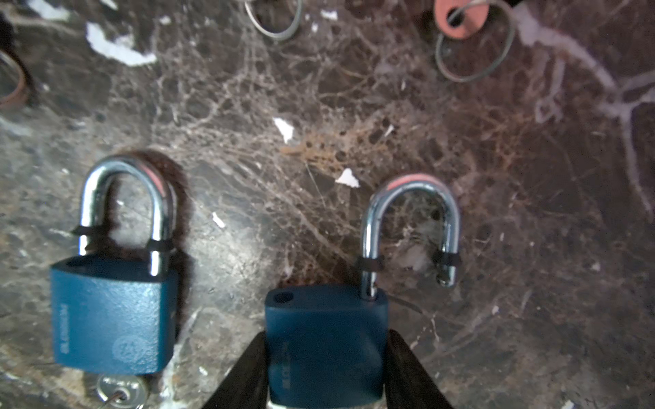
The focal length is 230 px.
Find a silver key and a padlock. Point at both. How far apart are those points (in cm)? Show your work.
Silver key: at (130, 385), depth: about 9.0 cm
Padlock: at (114, 297), depth: about 7.7 cm
Difference in the image plane: about 3.7 cm
Depth difference = 9.0 - 7.7 = 1.3 cm
Total distance = sqrt(difference in the image plane^2 + depth difference^2) = sqrt(3.7^2 + 1.3^2) = 3.9 cm
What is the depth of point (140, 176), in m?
0.075
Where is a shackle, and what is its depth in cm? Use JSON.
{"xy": [424, 182], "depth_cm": 7.9}
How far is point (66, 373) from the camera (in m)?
0.097
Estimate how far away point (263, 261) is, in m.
0.090
